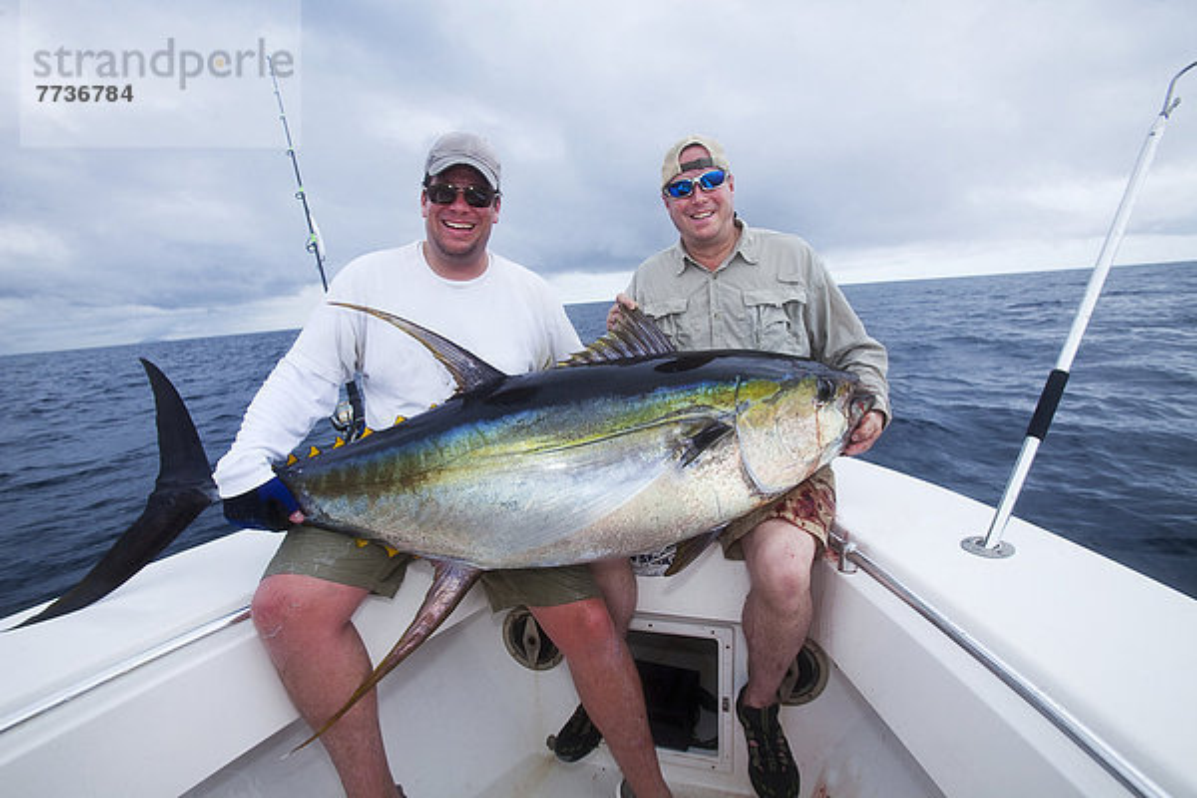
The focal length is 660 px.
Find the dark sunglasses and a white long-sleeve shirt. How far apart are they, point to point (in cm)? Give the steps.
Dark sunglasses: pixel (469, 194), depth ≈ 143.9 cm
White long-sleeve shirt: pixel (390, 354), depth ≈ 141.3 cm
Offset in the image plane ≈ 38.5 cm
Depth offset = 143.9 - 141.3 = 2.6 cm
Straight-line distance = sqrt(offset in the image plane^2 + depth offset^2) = sqrt(38.5^2 + 2.6^2) = 38.6 cm
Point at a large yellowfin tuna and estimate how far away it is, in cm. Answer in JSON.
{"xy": [577, 461], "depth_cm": 109.6}
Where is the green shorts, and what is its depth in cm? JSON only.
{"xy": [392, 571], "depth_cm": 122.0}
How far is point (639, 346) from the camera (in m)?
1.275
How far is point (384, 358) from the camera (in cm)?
141.3
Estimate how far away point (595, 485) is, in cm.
107.8
